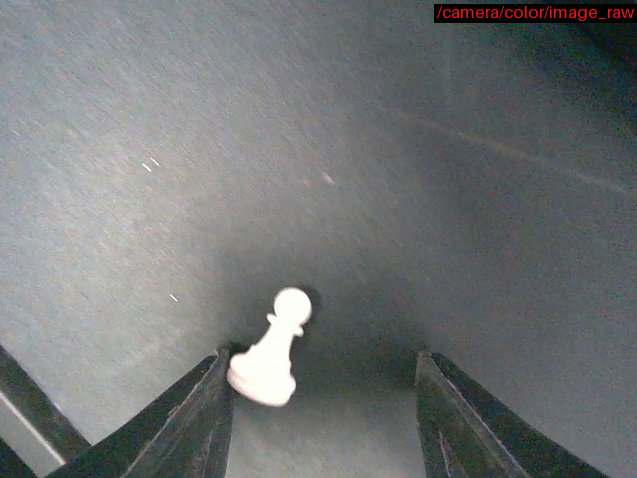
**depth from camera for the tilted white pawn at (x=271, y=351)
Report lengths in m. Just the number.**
0.093

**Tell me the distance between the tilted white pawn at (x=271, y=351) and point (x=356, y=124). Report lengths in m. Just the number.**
0.055

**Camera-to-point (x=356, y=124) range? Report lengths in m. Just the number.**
0.085

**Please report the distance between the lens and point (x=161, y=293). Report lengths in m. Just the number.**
0.092

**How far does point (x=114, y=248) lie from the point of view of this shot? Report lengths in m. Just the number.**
0.090

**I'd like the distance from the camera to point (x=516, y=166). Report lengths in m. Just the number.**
0.086

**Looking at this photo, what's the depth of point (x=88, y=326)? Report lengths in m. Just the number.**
0.093

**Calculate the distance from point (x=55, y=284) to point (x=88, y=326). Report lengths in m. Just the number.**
0.012

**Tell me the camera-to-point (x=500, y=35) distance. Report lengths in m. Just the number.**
0.081

